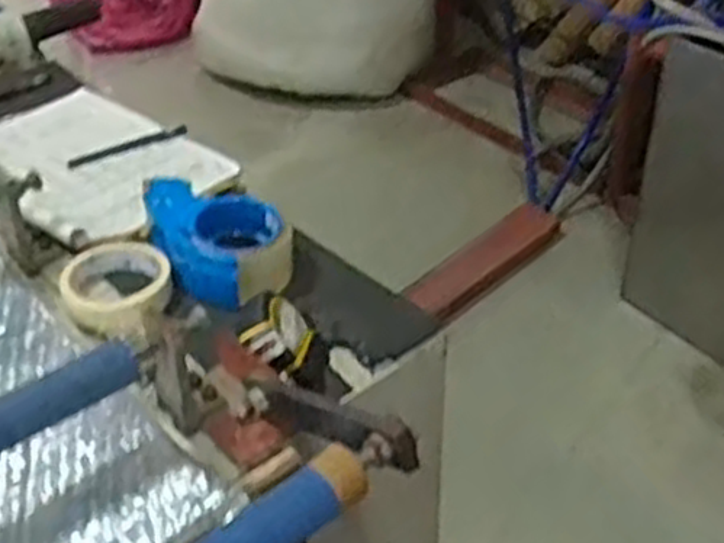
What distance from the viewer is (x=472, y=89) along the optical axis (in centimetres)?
270.9

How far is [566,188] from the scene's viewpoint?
2426 millimetres

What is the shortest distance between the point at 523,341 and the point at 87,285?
1.338 metres

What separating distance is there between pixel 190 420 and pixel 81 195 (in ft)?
1.074

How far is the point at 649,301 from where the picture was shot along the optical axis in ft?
6.661

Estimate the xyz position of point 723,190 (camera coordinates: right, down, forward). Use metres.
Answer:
(0.617, -0.138, 1.728)

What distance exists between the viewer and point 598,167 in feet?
7.636

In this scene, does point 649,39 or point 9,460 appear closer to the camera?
point 9,460

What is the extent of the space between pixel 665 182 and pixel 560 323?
1.296ft

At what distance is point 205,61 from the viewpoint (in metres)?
2.858

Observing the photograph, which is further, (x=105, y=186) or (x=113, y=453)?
(x=105, y=186)

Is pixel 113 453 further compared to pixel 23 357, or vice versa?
pixel 23 357

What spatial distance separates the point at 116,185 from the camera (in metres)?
1.024

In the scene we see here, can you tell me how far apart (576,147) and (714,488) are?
0.996 meters

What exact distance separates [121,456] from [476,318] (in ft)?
4.693

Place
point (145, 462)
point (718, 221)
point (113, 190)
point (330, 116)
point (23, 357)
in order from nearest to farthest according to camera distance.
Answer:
point (145, 462) → point (23, 357) → point (113, 190) → point (718, 221) → point (330, 116)

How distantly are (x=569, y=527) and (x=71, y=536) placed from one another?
106.6 cm

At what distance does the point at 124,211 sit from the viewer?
98.5cm

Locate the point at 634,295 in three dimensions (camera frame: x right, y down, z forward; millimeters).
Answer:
(551, 48, 2045)

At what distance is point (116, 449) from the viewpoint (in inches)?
29.67

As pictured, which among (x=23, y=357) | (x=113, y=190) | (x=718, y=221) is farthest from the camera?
(x=718, y=221)

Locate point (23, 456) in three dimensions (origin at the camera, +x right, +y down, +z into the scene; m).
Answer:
(-0.248, 0.136, 0.749)

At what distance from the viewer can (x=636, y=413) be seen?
176.1 cm
